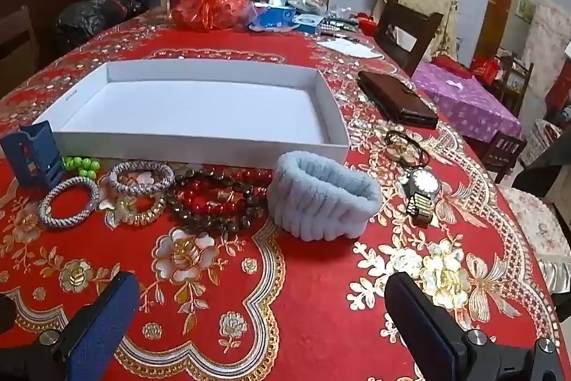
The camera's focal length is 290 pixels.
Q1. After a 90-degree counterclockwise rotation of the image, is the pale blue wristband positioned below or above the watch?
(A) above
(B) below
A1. (B) below

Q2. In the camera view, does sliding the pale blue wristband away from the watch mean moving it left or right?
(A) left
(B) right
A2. (A) left

